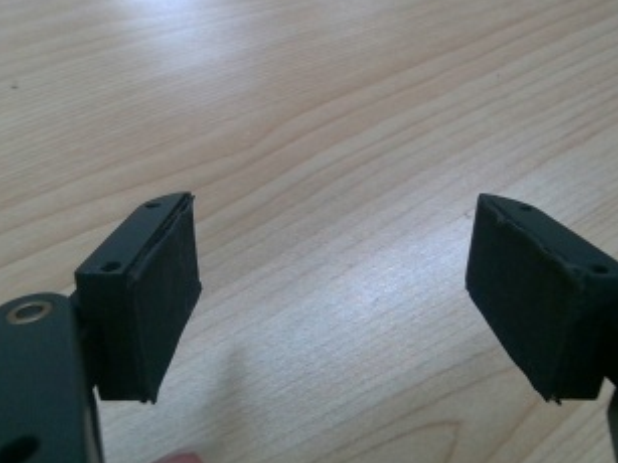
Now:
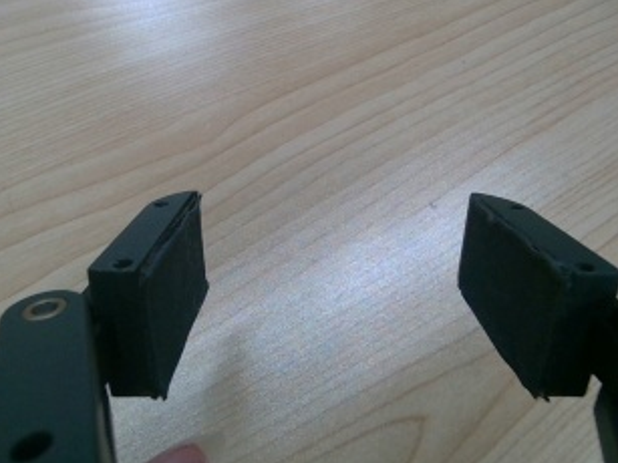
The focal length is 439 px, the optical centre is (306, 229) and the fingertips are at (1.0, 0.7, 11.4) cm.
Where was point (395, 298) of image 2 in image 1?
[430, 305]
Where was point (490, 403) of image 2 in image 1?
[525, 411]
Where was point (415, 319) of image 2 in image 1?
[450, 325]
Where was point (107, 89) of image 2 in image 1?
[152, 95]
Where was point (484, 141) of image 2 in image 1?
[518, 154]
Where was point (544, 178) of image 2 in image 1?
[579, 191]
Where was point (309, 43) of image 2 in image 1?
[345, 54]
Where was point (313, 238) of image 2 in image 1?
[349, 243]
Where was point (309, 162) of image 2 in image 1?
[345, 169]
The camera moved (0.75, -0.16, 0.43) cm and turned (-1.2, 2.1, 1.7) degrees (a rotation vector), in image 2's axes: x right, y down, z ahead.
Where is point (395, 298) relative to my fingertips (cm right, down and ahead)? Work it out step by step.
Match in image 1: (430, 305)
Lens distortion: small
Without the rotation = (430, 305) rotated by (1.2, -2.1, -1.7) degrees = (414, 291)
Parallax in x = 414 - 395 = 19 px
Pixels from centre = 414 - 306 = 108 px
Depth = (focal length * move right - pixels from centre * move ahead) / parallax = (439 * 0.75 - 108 * 0.43) / 19 = (329.25 - 46.44) / 19 = 282.81 / 19 = 14.9 cm
Right of the camera = (x - centre x) * depth / focal length = (395 - 306) * 14.9 / 439 = 3.0 cm
Down from the camera = (y - centre y) * depth / focal length = (298 - 229) * 14.9 / 439 = 2.3 cm
Offset = (right, down, depth) - fingertips = (3.0, 2.3, 14.9) - (1.0, 0.7, 11.4) = (2.0, 1.6, 3.5) cm
Would the fingertips close on that exact spot? no
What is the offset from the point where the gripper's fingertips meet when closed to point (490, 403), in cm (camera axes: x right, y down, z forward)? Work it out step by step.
Match in image 1: (525, 411)
Lens distortion: small
Without the rotation = (525, 411) rotated by (1.2, -2.1, -1.7) degrees = (509, 391)
Parallax in x = 509 - 490 = 19 px
Pixels from centre = 509 - 306 = 203 px
Depth = (focal length * move right - pixels from centre * move ahead) / parallax = (439 * 0.75 - 203 * 0.43) / 19 = (329.25 - 87.29) / 19 = 241.96 / 19 = 12.7 cm
Right of the camera = (x - centre x) * depth / focal length = (490 - 306) * 12.7 / 439 = 5.3 cm
Down from the camera = (y - centre y) * depth / focal length = (403 - 229) * 12.7 / 439 = 5.0 cm
Offset = (right, down, depth) - fingertips = (5.3, 5.0, 12.7) - (1.0, 0.7, 11.4) = (4.3, 4.3, 1.3) cm
Would the fingertips close on that exact spot? no
